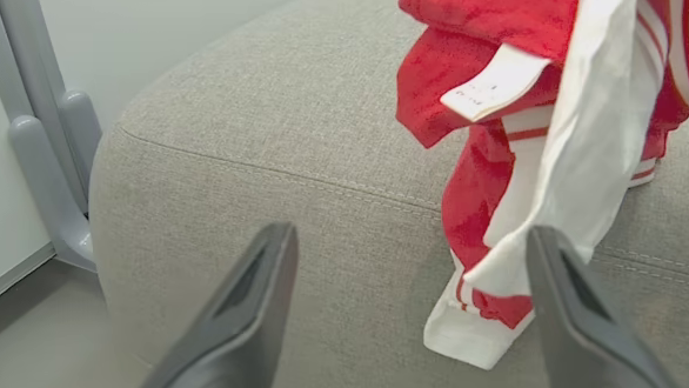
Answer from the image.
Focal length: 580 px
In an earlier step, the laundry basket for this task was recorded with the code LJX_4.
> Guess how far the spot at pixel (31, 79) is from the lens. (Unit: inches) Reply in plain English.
27.2 in from the camera.
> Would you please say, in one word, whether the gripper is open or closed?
Open
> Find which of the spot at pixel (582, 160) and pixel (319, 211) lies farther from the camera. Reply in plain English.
The more distant is pixel (319, 211).
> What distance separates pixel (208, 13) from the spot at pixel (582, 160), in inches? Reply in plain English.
I get 33.5 in.
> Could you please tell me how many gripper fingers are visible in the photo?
Two fingers.
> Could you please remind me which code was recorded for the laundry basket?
The laundry basket was recorded with the code LJX_4.
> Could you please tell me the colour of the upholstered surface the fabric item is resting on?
Grey.
